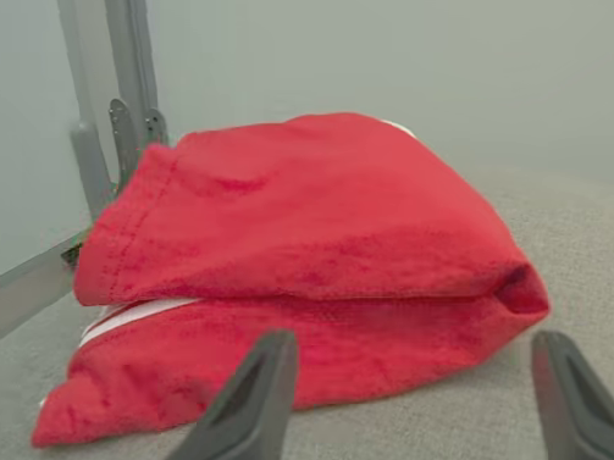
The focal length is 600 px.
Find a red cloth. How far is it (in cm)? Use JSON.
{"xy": [302, 221], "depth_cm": 26.5}
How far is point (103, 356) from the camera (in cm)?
24.5
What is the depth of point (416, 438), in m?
0.246
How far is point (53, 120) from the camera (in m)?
0.840
